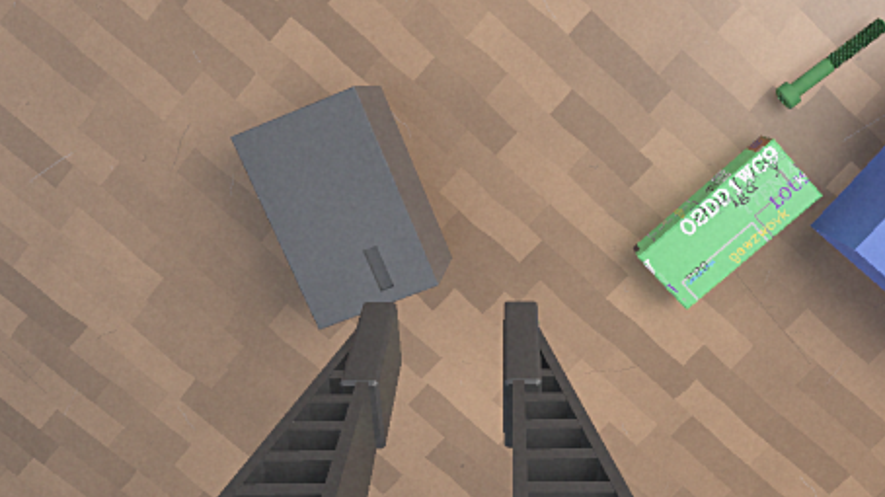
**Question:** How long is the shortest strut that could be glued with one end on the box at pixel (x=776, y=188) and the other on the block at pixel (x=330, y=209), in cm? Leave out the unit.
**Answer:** 7

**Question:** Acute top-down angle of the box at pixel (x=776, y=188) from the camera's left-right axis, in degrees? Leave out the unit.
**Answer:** 44

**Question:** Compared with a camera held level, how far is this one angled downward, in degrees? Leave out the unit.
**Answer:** 76

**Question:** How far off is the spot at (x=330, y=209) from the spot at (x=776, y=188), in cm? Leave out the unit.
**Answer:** 16

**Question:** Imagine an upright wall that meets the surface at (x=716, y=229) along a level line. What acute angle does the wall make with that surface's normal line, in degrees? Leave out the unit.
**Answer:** 0

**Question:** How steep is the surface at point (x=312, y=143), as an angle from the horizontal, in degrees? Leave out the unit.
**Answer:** 0

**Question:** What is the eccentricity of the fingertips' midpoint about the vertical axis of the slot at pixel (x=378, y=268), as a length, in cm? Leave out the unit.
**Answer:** 5

